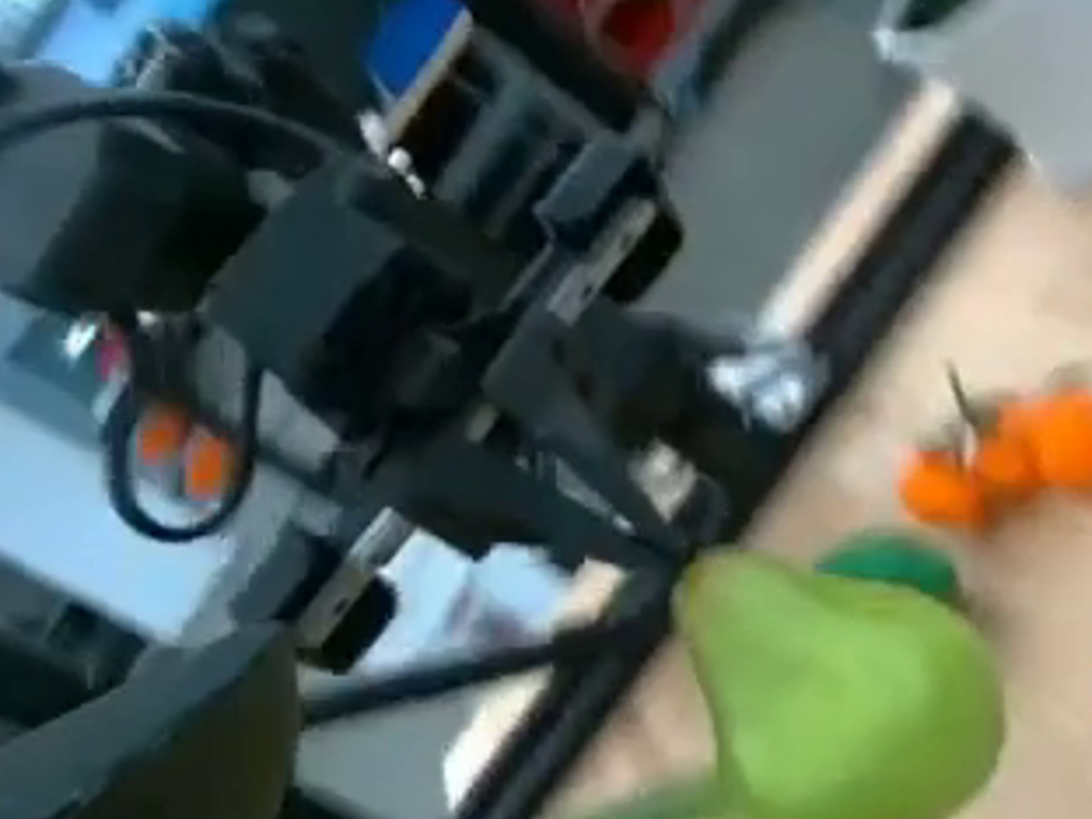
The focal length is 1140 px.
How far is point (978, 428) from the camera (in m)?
0.54
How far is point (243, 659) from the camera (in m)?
0.10
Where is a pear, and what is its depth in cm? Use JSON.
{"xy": [845, 670], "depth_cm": 27.2}
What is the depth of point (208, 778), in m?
0.09
